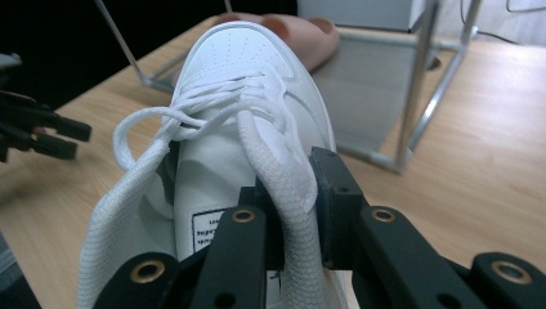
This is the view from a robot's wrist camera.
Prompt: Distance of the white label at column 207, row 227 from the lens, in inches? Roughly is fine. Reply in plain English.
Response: The distance between the lens and the white label at column 207, row 227 is 4 inches.

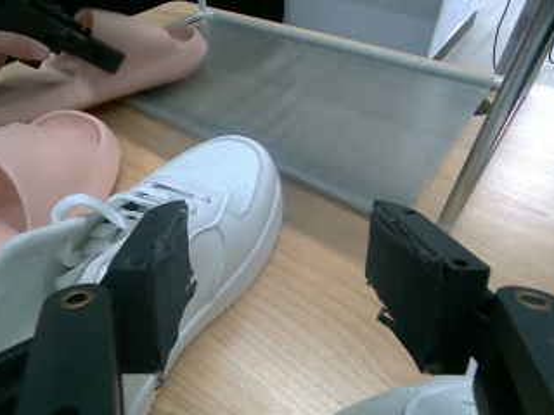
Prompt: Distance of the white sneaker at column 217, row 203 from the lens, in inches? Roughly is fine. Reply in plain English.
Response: The distance between the lens and the white sneaker at column 217, row 203 is 9 inches.

